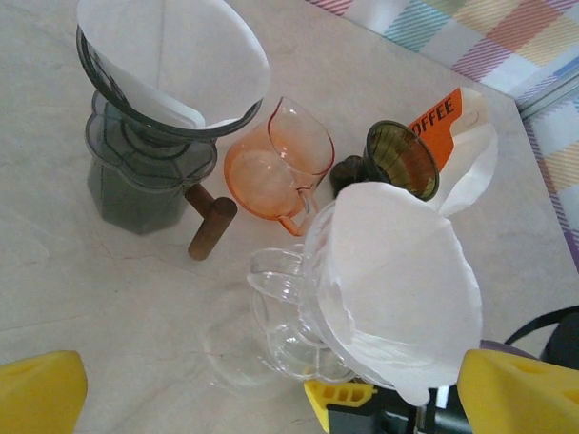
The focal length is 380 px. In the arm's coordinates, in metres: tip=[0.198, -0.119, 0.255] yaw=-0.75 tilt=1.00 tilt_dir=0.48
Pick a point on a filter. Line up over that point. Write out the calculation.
Filter: at (398, 276)
Going straight down, the gripper lands at: (126, 401)
Gap right in the image ≈ 0.095 m
Gap up in the image ≈ 0.053 m
Image right, in the arm's axes = (cos(yaw), sin(yaw)) = (cos(-0.75), sin(-0.75)) = (0.732, -0.682)
Image up, in the arm's axes = (-sin(yaw), cos(yaw)) = (0.682, 0.732)
Move = gap right * image right + gap up * image up = 0.095 * (0.732, -0.682) + 0.053 * (0.682, 0.732) = (0.106, -0.026) m
New position = tip + move = (0.198, -0.119) + (0.106, -0.026) = (0.304, -0.145) m
Distance to move = sqrt(0.106^2 + (-0.026)^2) = 0.109 m
Already lined up (within 0.02 m)? 0.109 >= 0.02, so no
